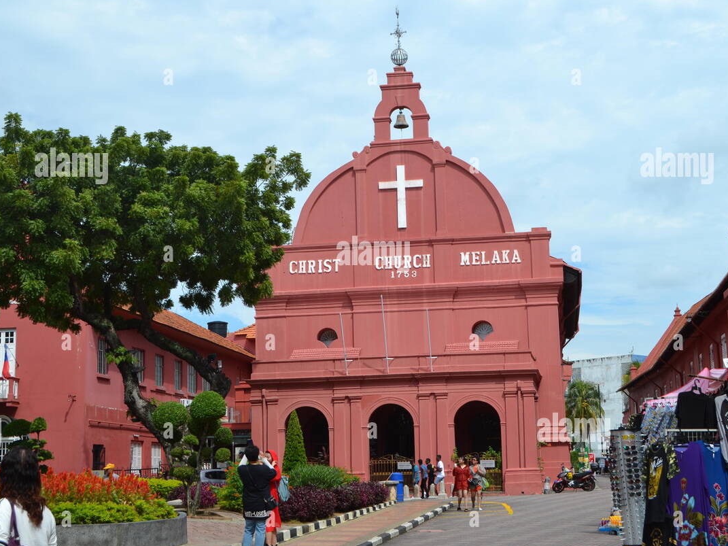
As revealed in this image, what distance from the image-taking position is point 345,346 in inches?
1511

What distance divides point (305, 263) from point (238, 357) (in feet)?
25.9

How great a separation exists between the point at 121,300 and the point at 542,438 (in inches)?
744

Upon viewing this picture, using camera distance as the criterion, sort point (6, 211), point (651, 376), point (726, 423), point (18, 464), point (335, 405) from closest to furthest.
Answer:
point (18, 464), point (726, 423), point (6, 211), point (335, 405), point (651, 376)

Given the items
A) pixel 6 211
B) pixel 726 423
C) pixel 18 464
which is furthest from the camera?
pixel 6 211

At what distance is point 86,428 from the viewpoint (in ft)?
98.0

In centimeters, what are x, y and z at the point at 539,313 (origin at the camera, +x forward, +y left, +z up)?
(3766, -723, -165)

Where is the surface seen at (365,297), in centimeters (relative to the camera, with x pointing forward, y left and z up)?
(3858, -6, -103)

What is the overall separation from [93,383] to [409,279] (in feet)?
45.5

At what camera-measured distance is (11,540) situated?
235 inches

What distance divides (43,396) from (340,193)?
52.2ft

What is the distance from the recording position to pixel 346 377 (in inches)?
1384

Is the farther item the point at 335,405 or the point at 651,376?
the point at 651,376

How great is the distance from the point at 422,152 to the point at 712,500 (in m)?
30.5

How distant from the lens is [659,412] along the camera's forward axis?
1341cm

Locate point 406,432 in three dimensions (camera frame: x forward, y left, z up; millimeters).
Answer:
(36958, -1706, -6433)

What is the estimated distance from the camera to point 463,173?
3927 cm

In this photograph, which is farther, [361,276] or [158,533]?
[361,276]

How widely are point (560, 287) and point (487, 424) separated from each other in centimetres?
640

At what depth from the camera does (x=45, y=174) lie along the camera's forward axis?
22790 millimetres

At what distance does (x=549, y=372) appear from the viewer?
37277 millimetres

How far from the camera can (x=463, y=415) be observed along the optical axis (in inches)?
1466

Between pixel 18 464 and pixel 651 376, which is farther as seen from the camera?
pixel 651 376
